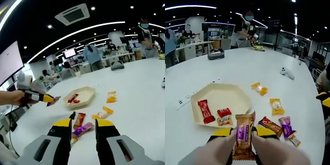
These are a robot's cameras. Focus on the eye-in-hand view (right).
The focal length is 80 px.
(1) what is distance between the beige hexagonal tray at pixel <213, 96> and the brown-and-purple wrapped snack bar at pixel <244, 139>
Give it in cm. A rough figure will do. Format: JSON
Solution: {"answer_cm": 25}
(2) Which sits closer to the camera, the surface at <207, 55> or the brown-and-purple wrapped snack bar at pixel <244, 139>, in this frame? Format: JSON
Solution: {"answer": "brown-and-purple wrapped snack bar at pixel <244, 139>"}
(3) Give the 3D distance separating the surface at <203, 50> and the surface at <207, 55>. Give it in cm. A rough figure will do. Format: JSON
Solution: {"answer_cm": 364}
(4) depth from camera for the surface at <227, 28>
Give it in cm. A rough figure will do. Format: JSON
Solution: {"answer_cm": 480}
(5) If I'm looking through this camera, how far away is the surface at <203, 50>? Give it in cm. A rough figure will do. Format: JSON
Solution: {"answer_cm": 368}
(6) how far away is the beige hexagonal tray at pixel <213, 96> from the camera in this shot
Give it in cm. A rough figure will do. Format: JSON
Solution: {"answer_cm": 30}
